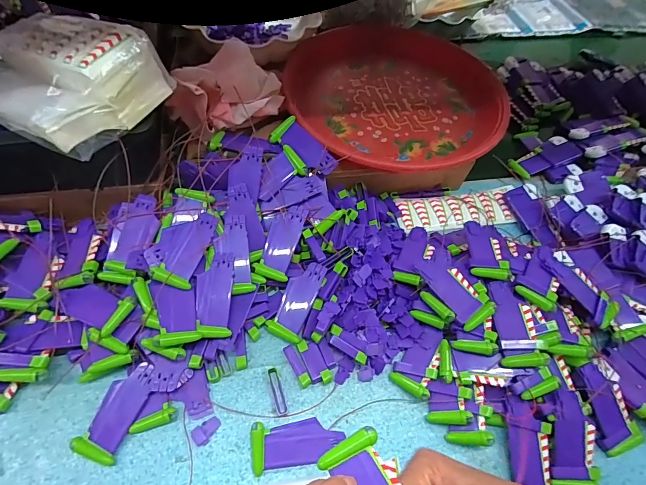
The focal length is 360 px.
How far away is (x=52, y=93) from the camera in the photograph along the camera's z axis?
12.81 inches

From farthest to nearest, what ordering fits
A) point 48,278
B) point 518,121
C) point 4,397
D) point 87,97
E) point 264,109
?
point 518,121
point 264,109
point 48,278
point 4,397
point 87,97

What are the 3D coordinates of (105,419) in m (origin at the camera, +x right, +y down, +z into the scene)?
(-0.205, 0.167, 0.337)

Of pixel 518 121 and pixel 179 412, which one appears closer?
pixel 179 412

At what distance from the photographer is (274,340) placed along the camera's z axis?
396 millimetres

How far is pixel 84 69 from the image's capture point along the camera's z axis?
0.30 m

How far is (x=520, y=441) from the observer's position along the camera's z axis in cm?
34.9

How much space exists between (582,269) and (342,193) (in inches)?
11.80

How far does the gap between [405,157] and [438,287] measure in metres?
0.18

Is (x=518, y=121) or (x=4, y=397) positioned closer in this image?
(x=4, y=397)

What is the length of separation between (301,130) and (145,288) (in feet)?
0.84

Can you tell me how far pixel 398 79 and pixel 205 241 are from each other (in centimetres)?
39.2

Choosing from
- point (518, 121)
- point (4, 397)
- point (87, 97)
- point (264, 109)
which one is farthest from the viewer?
point (518, 121)

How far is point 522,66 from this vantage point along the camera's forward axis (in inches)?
25.50

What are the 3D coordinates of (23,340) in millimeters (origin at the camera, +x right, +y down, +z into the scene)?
(-290, 95, 347)

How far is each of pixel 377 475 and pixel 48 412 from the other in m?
0.33

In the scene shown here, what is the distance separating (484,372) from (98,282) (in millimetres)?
421

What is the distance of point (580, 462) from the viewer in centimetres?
33.9

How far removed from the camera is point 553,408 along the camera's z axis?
1.148 ft

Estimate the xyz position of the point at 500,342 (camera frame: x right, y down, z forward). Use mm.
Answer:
(181, 101, 363)

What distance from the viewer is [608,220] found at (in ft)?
1.50

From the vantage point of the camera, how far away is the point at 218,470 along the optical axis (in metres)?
0.33

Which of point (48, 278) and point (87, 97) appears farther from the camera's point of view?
point (48, 278)
